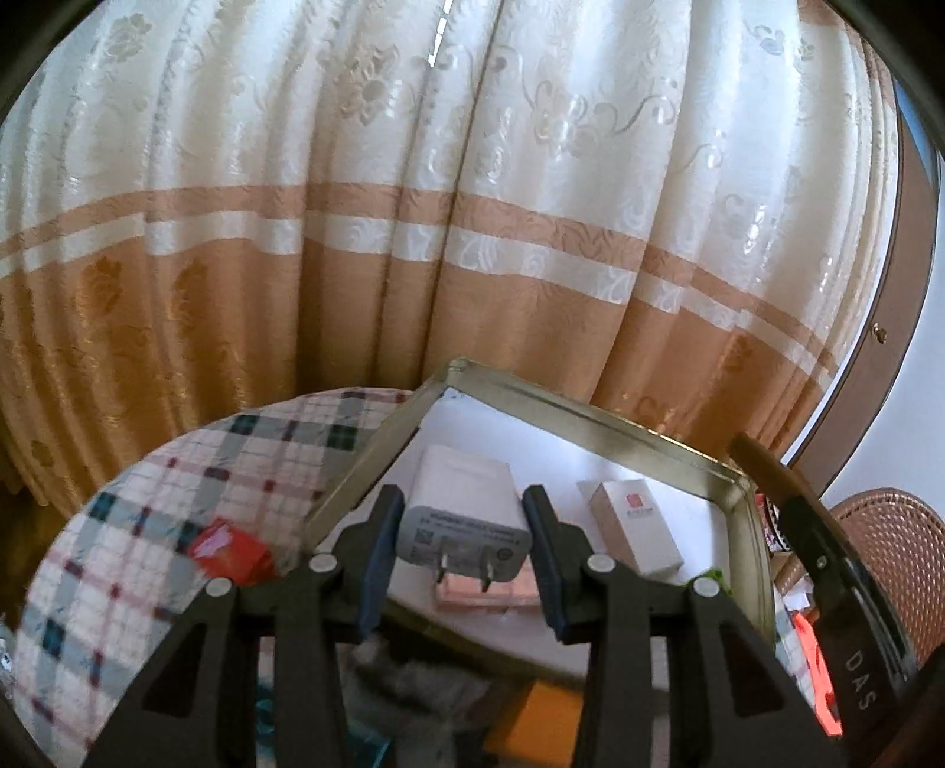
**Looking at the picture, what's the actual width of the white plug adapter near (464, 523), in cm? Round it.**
around 4 cm

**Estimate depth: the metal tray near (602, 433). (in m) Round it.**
around 0.28 m

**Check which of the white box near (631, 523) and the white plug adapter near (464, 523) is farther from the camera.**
the white box

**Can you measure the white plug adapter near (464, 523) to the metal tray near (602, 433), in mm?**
around 217 mm

